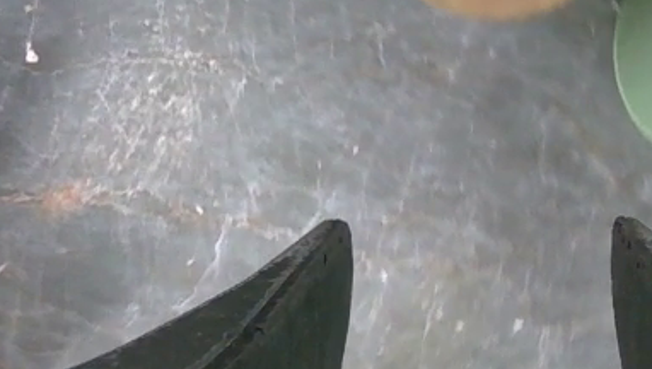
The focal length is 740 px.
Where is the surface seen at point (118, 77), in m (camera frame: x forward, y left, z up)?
(0.309, 0.078, 0.042)

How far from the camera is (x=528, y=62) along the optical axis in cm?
30.0

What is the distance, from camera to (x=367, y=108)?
0.307 metres

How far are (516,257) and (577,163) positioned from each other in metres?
0.049

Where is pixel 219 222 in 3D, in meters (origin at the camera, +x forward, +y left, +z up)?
(0.318, 0.041, -0.015)

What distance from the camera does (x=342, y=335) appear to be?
0.472ft

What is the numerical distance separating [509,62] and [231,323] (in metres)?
0.230

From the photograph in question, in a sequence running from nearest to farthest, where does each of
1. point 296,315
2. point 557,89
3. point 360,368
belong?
point 296,315 < point 557,89 < point 360,368

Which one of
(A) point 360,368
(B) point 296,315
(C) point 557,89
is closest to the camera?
(B) point 296,315

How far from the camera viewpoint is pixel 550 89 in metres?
0.302

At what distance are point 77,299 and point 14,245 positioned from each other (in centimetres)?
3.2

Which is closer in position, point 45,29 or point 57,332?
point 45,29

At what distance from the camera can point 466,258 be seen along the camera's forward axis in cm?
31.7

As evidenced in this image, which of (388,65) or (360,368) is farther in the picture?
(360,368)

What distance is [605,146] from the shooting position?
305 millimetres

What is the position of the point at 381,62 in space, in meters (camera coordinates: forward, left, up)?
(0.303, -0.023, 0.050)

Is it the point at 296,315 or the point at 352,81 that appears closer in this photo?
the point at 296,315

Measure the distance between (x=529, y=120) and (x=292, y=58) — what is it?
0.333 ft

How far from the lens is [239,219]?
0.318 meters

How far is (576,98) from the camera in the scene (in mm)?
302

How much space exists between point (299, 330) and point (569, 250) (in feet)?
0.758

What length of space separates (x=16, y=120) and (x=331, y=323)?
22.1cm

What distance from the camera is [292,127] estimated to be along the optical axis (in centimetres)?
31.0
